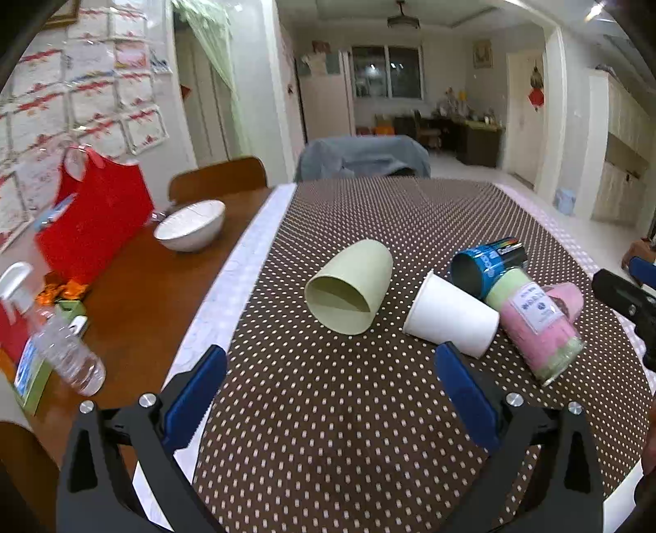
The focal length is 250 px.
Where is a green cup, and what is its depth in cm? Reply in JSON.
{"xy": [345, 294], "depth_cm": 29.9}
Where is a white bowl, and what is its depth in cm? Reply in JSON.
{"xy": [185, 222], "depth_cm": 51.5}
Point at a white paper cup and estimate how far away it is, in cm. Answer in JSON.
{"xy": [443, 313], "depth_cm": 21.8}
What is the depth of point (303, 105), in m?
3.048
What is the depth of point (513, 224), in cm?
43.5
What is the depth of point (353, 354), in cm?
25.7
